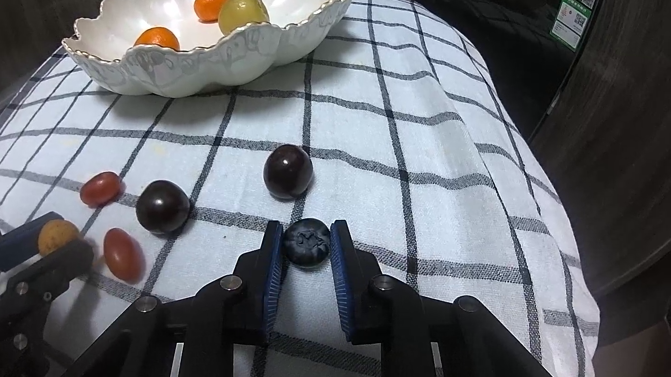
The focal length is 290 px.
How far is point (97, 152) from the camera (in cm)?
17.4
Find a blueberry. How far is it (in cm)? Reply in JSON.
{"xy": [306, 241], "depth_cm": 11.7}
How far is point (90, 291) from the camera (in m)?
0.105
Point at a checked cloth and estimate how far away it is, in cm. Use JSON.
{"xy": [393, 130], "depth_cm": 18.2}
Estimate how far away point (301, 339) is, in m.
0.101
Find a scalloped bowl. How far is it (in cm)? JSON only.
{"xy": [191, 65], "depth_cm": 15.5}
